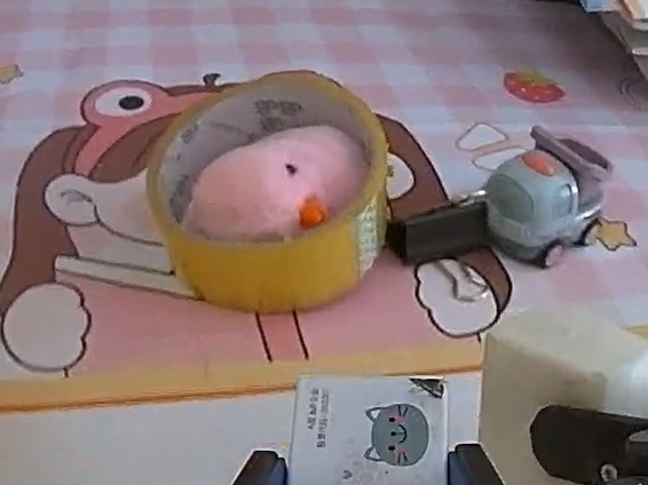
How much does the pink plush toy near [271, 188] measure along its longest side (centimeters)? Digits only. 7.1
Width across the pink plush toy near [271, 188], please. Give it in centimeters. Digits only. 3.6
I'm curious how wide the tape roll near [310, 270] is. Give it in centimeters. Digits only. 8.5
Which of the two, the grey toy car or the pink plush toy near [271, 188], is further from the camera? grey toy car
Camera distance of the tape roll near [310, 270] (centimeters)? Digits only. 30.7
